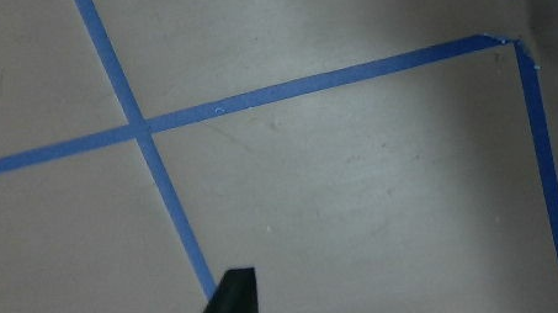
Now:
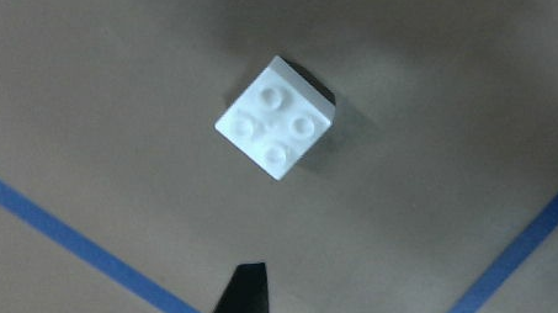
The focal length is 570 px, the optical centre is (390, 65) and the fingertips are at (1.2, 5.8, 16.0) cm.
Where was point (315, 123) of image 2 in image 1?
out of view
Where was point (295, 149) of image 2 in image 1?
out of view
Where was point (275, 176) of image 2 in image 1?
out of view
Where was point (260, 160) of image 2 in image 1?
out of view
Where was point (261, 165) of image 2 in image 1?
out of view
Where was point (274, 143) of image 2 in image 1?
out of view
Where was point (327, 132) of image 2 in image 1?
out of view
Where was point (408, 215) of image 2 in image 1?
[264, 13]
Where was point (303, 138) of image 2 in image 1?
out of view
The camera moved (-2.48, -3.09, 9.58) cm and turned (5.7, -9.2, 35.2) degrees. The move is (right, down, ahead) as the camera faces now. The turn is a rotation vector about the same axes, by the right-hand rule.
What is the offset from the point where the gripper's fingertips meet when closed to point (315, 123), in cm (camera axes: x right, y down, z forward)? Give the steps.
Same point in image 1: out of view, so can't triangulate
Estimated depth ~ 21.9 cm
Right of the camera = (x - centre x) * depth / focal length = (315 - 390) * 21.9 / 570 = -2.9 cm
Down from the camera = (y - centre y) * depth / focal length = (123 - 65) * 21.9 / 570 = 2.2 cm
From the fingertips = (right, down, depth) - fingertips = (-2.9, 2.2, 21.9) - (1.2, 5.8, 16.0) = (-4.1, -3.6, 5.9) cm
If I closed now, would that point be between the fingertips? no
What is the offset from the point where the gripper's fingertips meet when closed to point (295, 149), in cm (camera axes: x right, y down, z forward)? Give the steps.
Same point in image 1: out of view, so can't triangulate
Estimated depth ~ 21.9 cm
Right of the camera = (x - centre x) * depth / focal length = (295 - 390) * 21.9 / 570 = -3.6 cm
Down from the camera = (y - centre y) * depth / focal length = (149 - 65) * 21.9 / 570 = 3.2 cm
From the fingertips = (right, down, depth) - fingertips = (-3.6, 3.2, 21.9) - (1.2, 5.8, 16.0) = (-4.8, -2.6, 5.9) cm
If I closed now, would that point be between the fingertips? no
